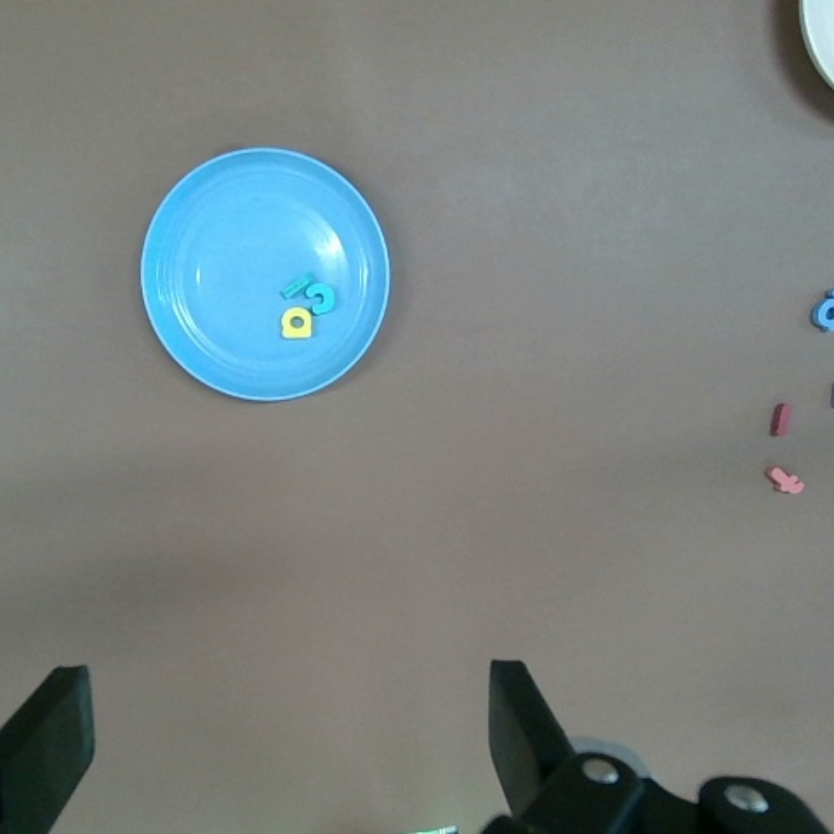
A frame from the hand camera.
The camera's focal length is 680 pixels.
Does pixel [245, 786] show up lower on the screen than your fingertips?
yes
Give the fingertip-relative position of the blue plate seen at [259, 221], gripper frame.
left 5.3 centimetres, up 19.2 centimetres, forward 39.6 centimetres
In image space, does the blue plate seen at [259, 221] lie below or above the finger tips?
above
